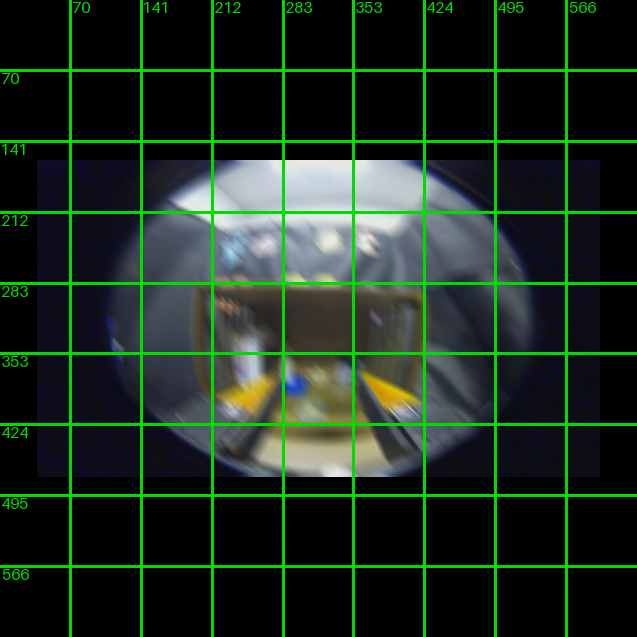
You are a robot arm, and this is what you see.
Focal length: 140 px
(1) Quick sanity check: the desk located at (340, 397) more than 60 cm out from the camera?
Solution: No
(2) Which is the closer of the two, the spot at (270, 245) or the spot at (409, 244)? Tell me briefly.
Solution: The spot at (409, 244) is the nearer one.
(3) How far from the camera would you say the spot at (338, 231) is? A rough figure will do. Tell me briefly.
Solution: Roughly 104 cm.
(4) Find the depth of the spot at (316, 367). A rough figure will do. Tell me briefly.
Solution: Approximately 58 cm.
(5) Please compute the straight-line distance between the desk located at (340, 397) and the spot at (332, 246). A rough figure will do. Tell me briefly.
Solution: roughly 117 cm
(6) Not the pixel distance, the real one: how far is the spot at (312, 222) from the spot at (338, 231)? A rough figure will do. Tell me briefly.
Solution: They're about 30 cm apart.
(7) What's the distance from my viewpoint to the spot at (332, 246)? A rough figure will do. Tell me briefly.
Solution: That's 101 cm.
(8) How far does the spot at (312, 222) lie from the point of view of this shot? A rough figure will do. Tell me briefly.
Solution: Roughly 107 cm from the viewpoint.
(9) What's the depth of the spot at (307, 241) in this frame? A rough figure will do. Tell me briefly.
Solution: About 101 cm from the camera.
